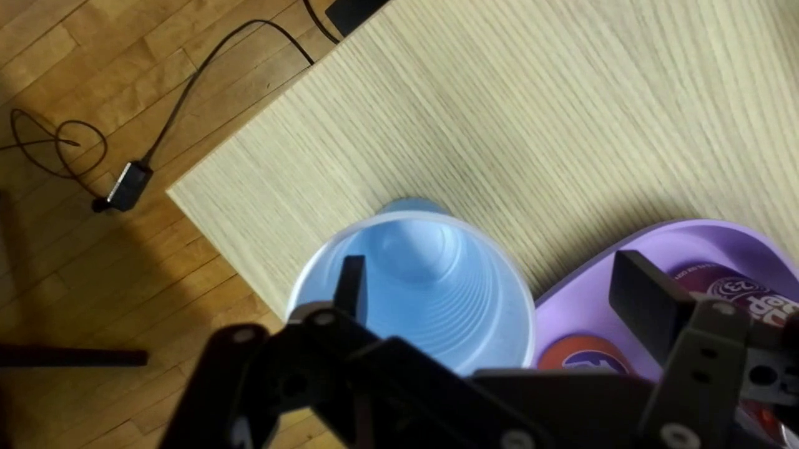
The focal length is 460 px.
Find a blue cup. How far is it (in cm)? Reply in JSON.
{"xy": [447, 292], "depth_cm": 26.5}
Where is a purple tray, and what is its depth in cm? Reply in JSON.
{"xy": [683, 242], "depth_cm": 27.4}
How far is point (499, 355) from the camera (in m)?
0.187
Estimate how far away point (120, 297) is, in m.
1.103
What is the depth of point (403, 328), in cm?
24.0
